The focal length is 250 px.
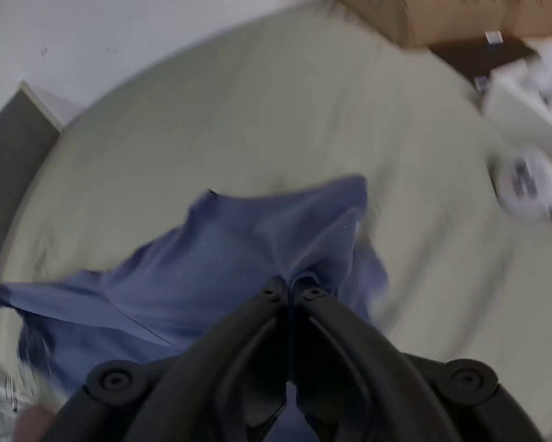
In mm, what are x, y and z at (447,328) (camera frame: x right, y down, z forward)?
(140, 98, 169)

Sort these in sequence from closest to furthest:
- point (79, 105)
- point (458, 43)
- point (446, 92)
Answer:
point (446, 92) → point (458, 43) → point (79, 105)

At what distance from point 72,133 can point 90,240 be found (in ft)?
2.537

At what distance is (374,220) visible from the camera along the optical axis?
236 millimetres

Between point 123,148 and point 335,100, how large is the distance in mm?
464

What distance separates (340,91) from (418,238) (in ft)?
0.849

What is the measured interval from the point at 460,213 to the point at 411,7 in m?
0.380

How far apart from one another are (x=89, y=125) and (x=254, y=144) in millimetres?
801

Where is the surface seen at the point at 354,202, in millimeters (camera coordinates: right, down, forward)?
(80, -18, 249)

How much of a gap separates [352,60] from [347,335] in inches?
18.45

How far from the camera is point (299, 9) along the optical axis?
64.5 cm

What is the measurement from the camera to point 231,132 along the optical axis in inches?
14.72

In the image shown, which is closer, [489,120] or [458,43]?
[489,120]

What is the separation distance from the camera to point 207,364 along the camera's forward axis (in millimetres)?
59

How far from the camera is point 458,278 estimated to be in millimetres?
184

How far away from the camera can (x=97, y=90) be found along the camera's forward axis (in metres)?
0.909

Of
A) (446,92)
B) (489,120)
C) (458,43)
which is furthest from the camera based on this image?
(458,43)

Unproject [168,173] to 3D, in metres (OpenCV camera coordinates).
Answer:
(-0.175, -0.072, 0.376)

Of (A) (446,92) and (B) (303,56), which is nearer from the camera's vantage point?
(A) (446,92)

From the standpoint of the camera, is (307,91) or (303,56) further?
(303,56)

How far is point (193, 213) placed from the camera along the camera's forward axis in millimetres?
303

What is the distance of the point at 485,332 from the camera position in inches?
6.02

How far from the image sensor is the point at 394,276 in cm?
20.6
